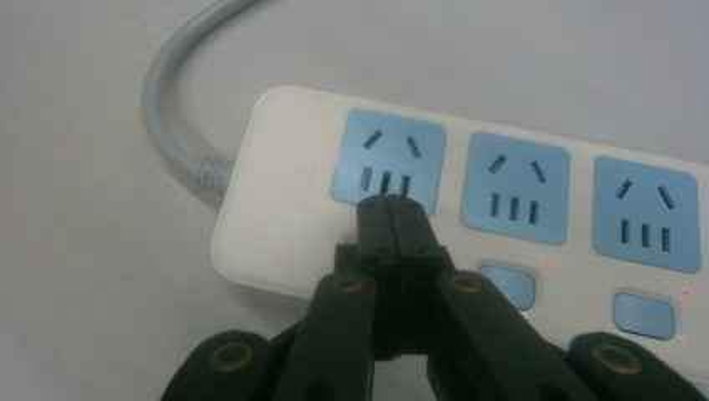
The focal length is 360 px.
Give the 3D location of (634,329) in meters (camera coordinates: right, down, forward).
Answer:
(0.083, 0.039, 0.107)

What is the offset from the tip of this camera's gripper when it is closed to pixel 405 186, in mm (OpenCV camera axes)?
(8, -11, 6)

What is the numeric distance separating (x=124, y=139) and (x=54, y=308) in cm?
7.0

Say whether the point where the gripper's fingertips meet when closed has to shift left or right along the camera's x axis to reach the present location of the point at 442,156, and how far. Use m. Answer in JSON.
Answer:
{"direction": "right", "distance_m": 0.021}

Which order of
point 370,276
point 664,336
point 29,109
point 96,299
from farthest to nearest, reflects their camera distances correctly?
1. point 29,109
2. point 96,299
3. point 664,336
4. point 370,276

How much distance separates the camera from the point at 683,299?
10.9cm

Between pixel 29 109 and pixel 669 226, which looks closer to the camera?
pixel 669 226

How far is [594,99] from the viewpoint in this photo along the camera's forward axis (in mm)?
163

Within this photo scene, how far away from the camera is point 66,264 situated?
13.9 cm

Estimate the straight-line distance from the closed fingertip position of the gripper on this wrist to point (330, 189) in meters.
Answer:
0.020

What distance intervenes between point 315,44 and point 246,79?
3.6 cm

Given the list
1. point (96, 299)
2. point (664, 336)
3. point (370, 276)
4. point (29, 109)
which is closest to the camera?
point (370, 276)

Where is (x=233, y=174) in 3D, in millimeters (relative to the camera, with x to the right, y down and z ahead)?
(-40, -8, 120)

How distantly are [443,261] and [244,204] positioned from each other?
0.068 meters

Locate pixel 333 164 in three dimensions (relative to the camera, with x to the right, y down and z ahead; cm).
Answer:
(-0.7, -1.2, 12.0)

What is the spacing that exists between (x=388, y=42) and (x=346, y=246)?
0.118m

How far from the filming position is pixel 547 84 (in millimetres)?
165

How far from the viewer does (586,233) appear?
0.374 ft

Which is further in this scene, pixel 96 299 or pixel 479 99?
pixel 479 99

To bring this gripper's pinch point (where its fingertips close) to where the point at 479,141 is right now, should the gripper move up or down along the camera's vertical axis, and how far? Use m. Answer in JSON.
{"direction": "up", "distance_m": 0.027}

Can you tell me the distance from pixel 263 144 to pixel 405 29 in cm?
9.6

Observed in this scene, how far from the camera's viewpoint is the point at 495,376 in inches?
1.95

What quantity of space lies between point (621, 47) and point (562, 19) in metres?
0.030

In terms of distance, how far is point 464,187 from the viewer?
0.387ft

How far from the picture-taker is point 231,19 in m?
0.170

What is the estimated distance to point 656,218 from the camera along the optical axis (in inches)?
4.55

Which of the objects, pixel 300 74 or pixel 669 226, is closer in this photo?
pixel 669 226
